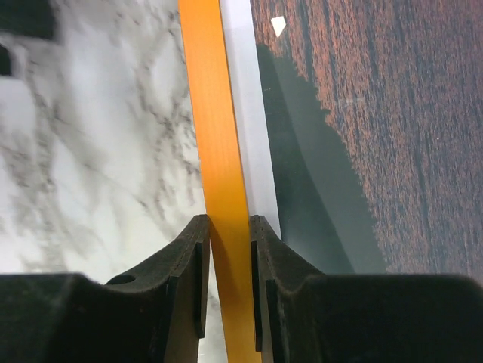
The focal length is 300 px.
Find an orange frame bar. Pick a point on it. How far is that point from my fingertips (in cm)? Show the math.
Where the fingertips would meet: at (231, 222), depth ≈ 14.9 cm
Orange frame bar: at (200, 15), depth ≈ 13.8 cm
Ahead = object depth − fingertip depth = 13.8 − 14.9 = -1.1 cm
Right of the fingertips ≈ -1.4 cm
Down from the fingertips ≈ -9.8 cm
Total distance = √(ahead² + right² + down²) = √((-1.1)² + (-1.4)² + (-9.8)²) = 10.0 cm
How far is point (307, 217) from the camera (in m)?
0.172
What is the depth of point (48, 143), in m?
0.226
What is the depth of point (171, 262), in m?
0.086
